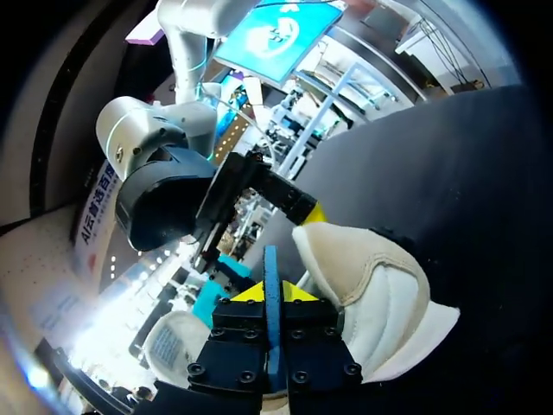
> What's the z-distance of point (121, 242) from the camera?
15.6 ft
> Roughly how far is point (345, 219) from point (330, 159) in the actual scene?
1.1 ft
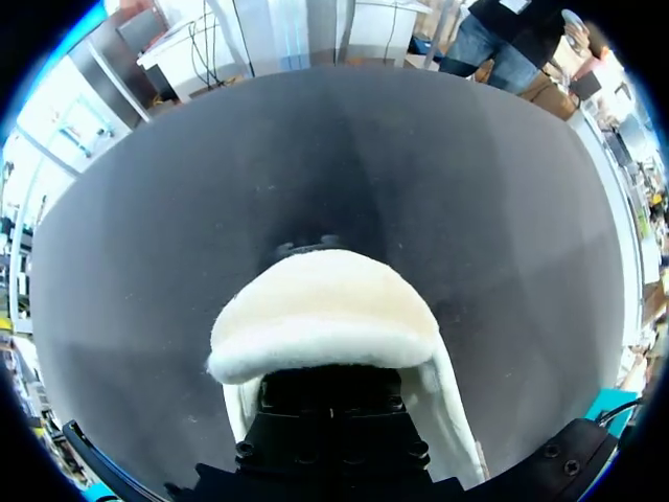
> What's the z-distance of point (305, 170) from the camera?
0.5 ft
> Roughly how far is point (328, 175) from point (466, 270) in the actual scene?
0.4 ft
